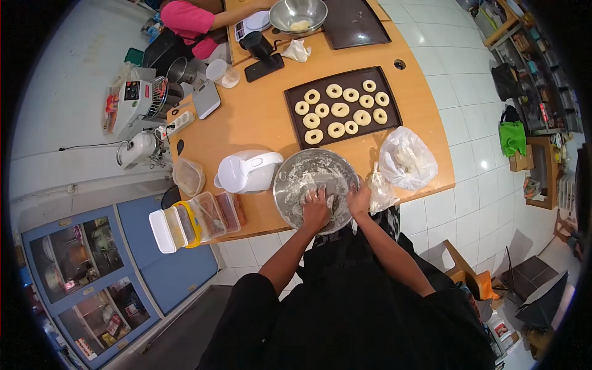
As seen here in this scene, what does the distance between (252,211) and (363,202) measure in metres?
0.438

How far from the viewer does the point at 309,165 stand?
2.104ft

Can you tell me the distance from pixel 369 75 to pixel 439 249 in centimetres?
143.5

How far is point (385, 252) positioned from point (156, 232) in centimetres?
72.4

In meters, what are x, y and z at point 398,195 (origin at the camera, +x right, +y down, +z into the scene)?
(0.341, 0.012, 0.596)

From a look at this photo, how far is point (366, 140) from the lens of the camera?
1.978 ft

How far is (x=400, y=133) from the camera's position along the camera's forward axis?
1.815 feet

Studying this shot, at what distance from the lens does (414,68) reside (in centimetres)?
50.5

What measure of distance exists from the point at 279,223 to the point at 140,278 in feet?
3.401

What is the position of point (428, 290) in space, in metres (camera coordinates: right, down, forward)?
(0.252, 0.193, 0.270)

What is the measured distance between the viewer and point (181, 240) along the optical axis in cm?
57.5

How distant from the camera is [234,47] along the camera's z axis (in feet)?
2.058

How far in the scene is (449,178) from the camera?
1.777ft

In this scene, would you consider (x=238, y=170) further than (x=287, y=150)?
No

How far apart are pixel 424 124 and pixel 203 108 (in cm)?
88.6

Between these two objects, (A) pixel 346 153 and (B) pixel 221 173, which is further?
(A) pixel 346 153

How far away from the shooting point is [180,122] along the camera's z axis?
726 mm

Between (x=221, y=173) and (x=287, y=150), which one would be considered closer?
(x=221, y=173)

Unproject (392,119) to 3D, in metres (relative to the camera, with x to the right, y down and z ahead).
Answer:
(0.317, -0.246, 0.558)

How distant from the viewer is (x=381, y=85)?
0.549m

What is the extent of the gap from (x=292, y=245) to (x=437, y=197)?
1.269 m
